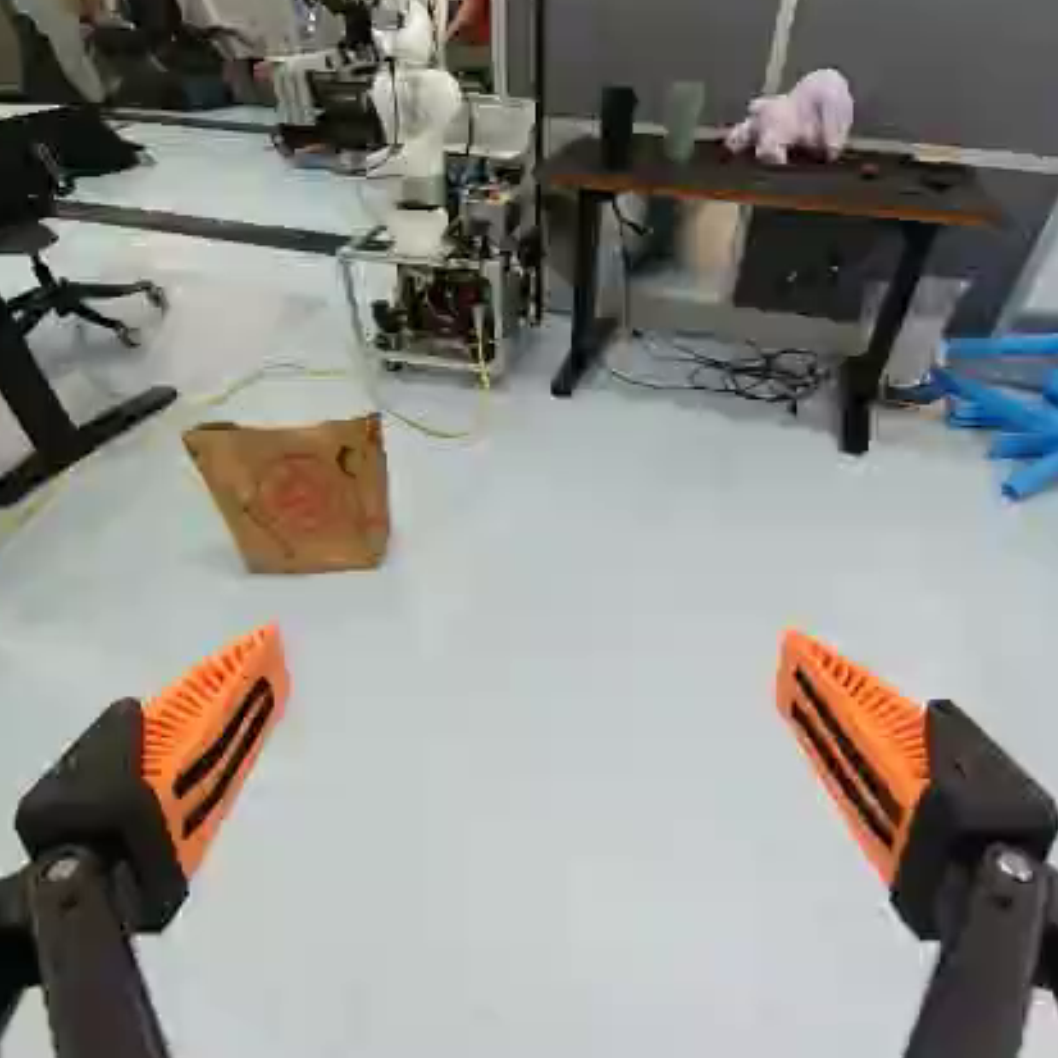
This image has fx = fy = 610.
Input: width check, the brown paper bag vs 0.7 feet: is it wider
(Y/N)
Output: Y
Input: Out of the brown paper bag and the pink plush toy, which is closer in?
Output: the brown paper bag
